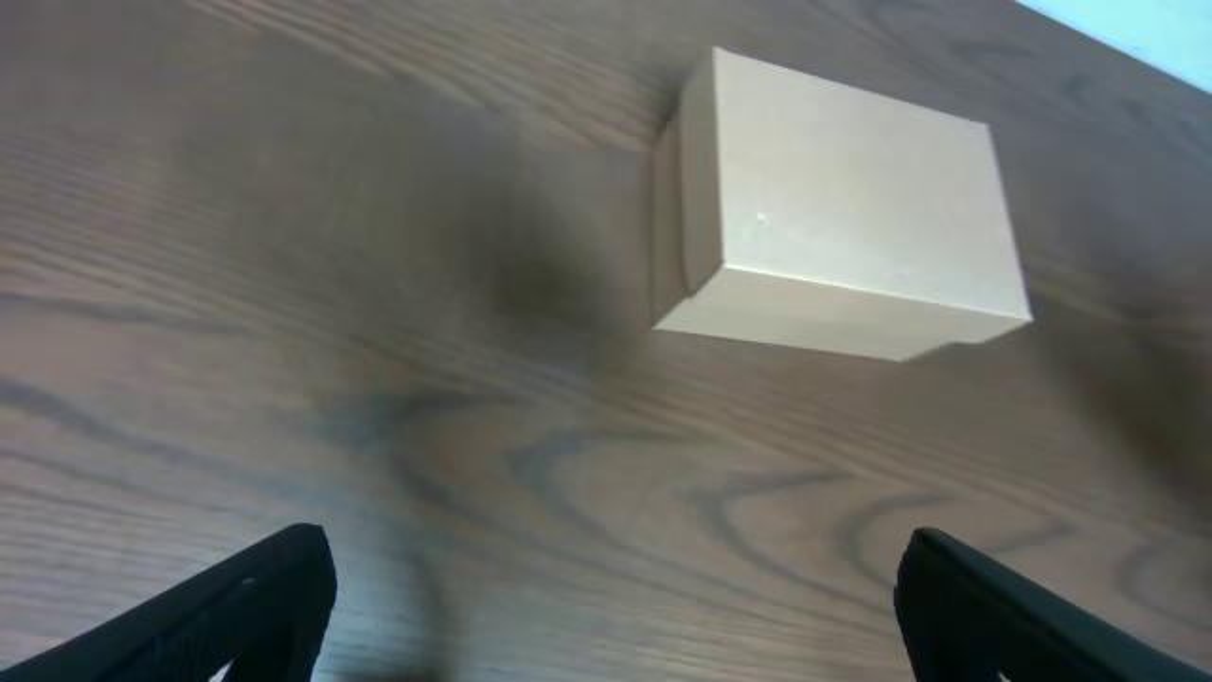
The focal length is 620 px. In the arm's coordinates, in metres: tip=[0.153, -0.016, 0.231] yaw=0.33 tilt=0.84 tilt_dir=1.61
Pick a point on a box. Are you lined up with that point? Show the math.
Box: pixel (836, 239)
Spot straight below the gripper: (461, 557)
Offset right in the image ≈ 0.166 m
Offset up in the image ≈ 0.157 m
Image right, in the arm's axes = (cos(yaw), sin(yaw)) = (cos(0.33), sin(0.33)) = (0.946, 0.324)
Image up, in the arm's axes = (-sin(yaw), cos(yaw)) = (-0.324, 0.946)
Move = offset right × image right + offset up × image up = 0.166 × (0.946, 0.324) + 0.157 × (-0.324, 0.946) = (0.106, 0.202) m
New position = tip + move = (0.153, -0.016) + (0.106, 0.202) = (0.259, 0.186) m
Distance to move = √(0.106² + 0.202²) = 0.228 m
Lined up (within 0.02 m)? 0.228 ≥ 0.02, so no
